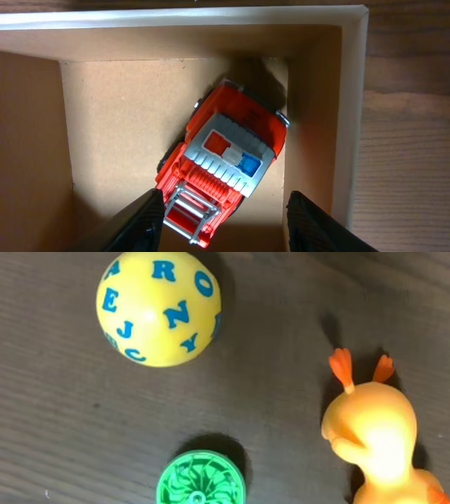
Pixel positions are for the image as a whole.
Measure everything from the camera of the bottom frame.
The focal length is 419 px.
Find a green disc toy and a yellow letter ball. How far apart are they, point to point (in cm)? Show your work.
Green disc toy: at (202, 492), depth ≈ 24.0 cm
Yellow letter ball: at (158, 305), depth ≈ 20.2 cm
Difference across the image ≈ 9.9 cm
Depth difference = 24.0 - 20.2 = 3.8 cm
Straight-line distance = √(difference across the image² + depth difference²) = √(9.9² + 3.8²) = 10.6 cm
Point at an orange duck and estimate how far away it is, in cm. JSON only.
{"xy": [386, 469], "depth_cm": 22.9}
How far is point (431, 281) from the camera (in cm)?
27.9
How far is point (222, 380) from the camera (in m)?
0.268
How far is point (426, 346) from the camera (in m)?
0.278
